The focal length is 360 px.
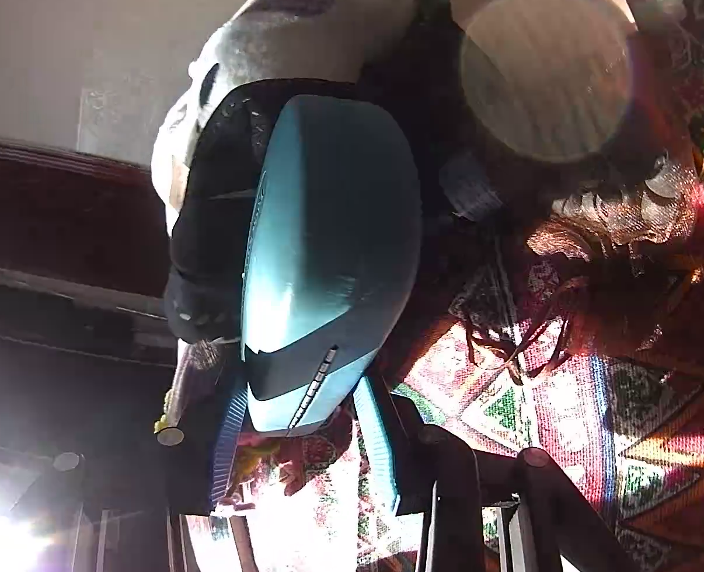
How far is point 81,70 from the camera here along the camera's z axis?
47.0 centimetres

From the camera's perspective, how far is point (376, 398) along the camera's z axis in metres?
0.10

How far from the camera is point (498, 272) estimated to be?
0.381 feet

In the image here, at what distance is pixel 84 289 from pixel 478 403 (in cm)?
180.7

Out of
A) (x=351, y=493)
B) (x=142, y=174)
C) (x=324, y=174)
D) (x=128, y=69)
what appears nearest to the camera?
(x=324, y=174)

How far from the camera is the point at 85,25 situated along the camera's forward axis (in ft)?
1.26

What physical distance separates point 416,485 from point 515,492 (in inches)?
1.06

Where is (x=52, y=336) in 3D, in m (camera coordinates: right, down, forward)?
(-1.821, 0.332, 1.623)

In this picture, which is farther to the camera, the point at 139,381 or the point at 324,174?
the point at 139,381

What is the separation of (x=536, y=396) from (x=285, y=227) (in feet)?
0.29

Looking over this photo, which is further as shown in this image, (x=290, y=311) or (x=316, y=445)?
(x=316, y=445)

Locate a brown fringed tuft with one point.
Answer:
(620, 222)

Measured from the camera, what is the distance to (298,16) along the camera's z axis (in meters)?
0.12

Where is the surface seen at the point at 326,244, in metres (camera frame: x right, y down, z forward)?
(-0.005, -0.008, 0.066)

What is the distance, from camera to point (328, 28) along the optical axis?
0.409ft

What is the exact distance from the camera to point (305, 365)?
0.285 feet

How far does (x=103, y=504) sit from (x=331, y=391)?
2.72 inches

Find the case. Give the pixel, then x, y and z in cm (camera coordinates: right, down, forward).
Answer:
[332,242], at (-0.4, -0.8, 6.6)

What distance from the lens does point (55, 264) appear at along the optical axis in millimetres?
1217
